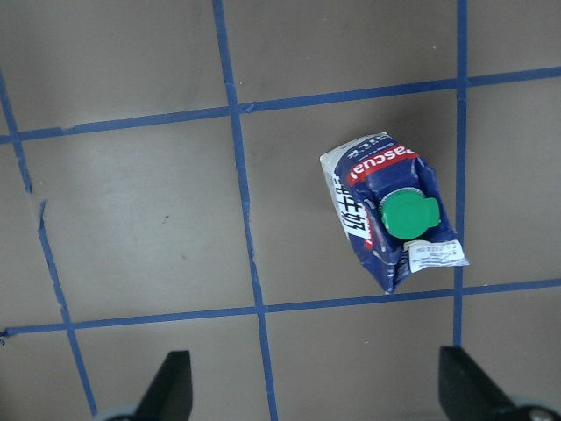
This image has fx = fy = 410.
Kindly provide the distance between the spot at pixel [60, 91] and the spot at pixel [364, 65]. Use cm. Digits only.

32.0

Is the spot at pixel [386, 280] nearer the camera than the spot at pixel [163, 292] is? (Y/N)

Y.

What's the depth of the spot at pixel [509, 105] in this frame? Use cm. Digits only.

42.3

